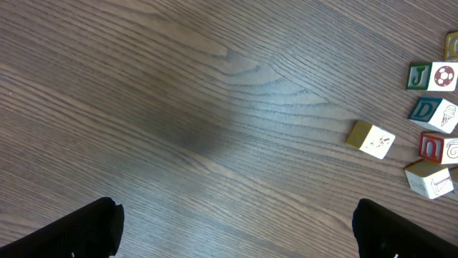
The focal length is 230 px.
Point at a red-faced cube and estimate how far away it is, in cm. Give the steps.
Pixel: (438, 144)
Endpoints: (438, 162), (439, 133)
Apparent size = √((439 - 438)² + (162 - 133)²) = 29 px
Actual size ≈ 3.4 cm
Depth = focal length × actual size / apparent size = 230 × 3.4 / 29 = 27.0 cm
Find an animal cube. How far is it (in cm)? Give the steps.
Pixel: (369, 138)
Endpoints: (364, 151), (376, 127)
Apparent size = √((376 - 364)² + (151 - 127)²) = 27 px
Actual size ≈ 2.8 cm
Depth = focal length × actual size / apparent size = 230 × 2.8 / 27 = 23.9 cm
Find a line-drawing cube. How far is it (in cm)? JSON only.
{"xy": [433, 114], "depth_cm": 25.1}
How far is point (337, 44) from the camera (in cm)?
26.1
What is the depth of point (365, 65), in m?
0.267
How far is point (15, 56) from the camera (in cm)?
24.3
